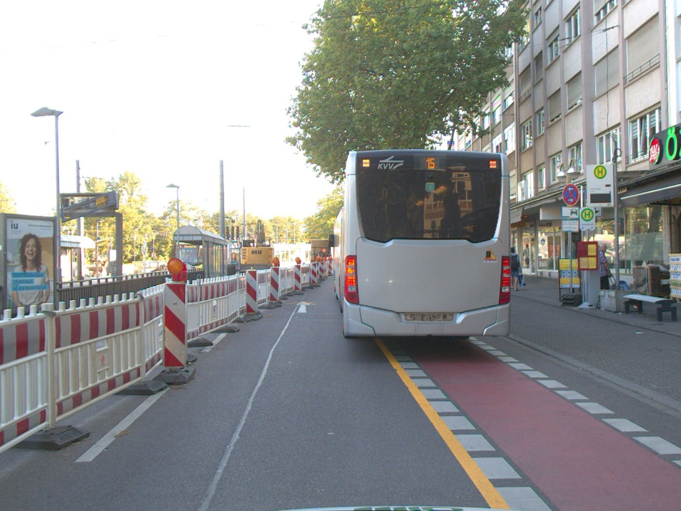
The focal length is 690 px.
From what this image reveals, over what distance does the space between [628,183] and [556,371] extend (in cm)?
1186

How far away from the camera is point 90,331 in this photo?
6605 mm

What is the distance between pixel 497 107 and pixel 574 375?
4030 centimetres

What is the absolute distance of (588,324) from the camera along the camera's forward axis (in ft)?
48.6

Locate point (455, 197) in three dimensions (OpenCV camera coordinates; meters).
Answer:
(1.65, -0.79, 9.80)

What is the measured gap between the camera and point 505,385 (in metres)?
8.22

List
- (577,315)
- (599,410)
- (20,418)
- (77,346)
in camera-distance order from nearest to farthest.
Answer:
(20,418) < (77,346) < (599,410) < (577,315)

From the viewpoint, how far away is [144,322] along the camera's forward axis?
26.4ft

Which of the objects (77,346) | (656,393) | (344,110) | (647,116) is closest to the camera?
(77,346)

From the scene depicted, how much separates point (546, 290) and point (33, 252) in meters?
18.5

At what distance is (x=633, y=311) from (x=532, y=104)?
74.5 ft

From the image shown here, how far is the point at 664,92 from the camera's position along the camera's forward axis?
21639 mm

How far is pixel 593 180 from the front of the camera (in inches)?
692

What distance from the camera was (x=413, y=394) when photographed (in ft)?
25.4

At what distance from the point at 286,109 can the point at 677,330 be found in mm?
25501

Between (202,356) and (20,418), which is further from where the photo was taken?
(202,356)

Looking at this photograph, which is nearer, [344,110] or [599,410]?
[599,410]

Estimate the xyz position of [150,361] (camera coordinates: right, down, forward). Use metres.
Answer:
(-2.26, 1.20, 8.30)

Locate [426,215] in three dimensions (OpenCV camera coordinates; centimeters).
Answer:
(123, -55, 983)

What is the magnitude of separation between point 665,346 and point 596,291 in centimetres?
758

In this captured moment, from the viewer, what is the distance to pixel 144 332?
8186 millimetres

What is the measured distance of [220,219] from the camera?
50728 mm

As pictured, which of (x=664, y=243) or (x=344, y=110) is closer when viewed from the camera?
(x=664, y=243)
